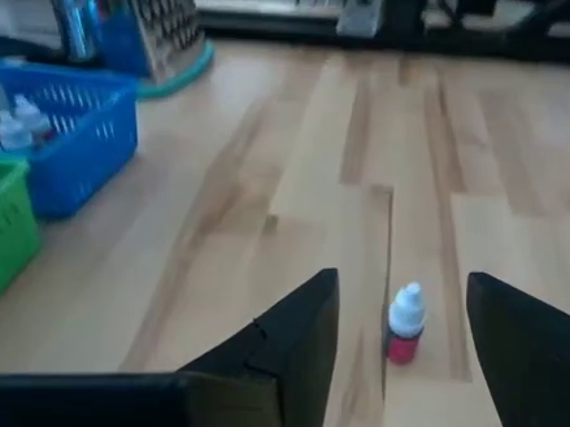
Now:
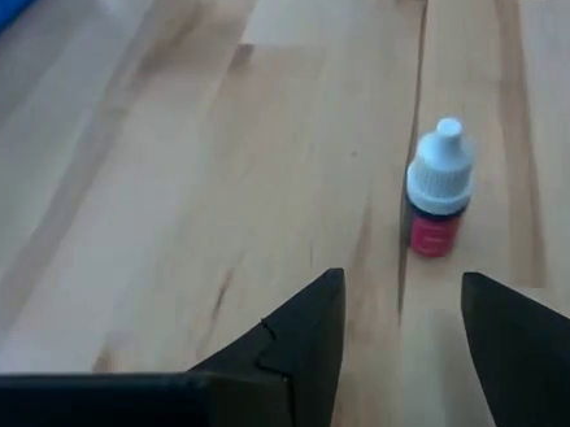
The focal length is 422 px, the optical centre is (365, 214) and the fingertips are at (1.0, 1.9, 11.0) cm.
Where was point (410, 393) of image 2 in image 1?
out of view
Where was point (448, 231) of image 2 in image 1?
[411, 348]
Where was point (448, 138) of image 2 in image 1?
[413, 294]
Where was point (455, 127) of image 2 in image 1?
[417, 288]
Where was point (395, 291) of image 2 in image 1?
[380, 388]
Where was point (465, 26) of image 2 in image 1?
[417, 212]
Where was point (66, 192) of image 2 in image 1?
[151, 320]
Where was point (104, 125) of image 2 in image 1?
[174, 272]
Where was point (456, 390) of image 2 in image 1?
out of view
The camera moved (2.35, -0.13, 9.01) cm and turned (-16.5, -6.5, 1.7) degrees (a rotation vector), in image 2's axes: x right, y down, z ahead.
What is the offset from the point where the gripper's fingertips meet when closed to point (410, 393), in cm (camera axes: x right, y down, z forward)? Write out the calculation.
Same point in image 1: out of view, so can't triangulate
Depth by eye ≈ 11.4 cm
Right of the camera = (x − centre x) × depth / focal length = (410 − 365) × 11.4 / 422 = 1.2 cm
Down from the camera = (y − centre y) × depth / focal length = (393 − 214) × 11.4 / 422 = 4.8 cm
Offset = (right, down, depth) − fingertips = (1.2, 4.8, 11.4) − (1.0, 1.9, 11.0) = (0.2, 2.9, 0.4) cm
Between the fingers? no
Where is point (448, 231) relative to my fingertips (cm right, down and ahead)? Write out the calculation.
Same point in image 1: (411, 348)
Lens distortion: small
Corrected for the turn = (411, 348) rotated by (16.5, 6.5, -1.7) degrees = (459, 221)
Parallax in x = 459 − 448 = 11 px
Pixels from centre = 459 − 365 = 94 px
Depth = (focal length × move right − pixels from centre × move ahead) / parallax = (422 × 2.35 − 94 × 9.01) / 11 = (991.7 − 846.94) / 11 = 144.76 / 11 = 13.2 cm
Right of the camera = (x − centre x) × depth / focal length = (448 − 365) × 13.2 / 422 = 2.6 cm
Down from the camera = (y − centre y) × depth / focal length = (231 − 214) × 13.2 / 422 = 0.5 cm
Offset = (right, down, depth) − fingertips = (2.6, 0.5, 13.2) − (1.0, 1.9, 11.0) = (1.6, -1.4, 2.2) cm
Between the fingers? no
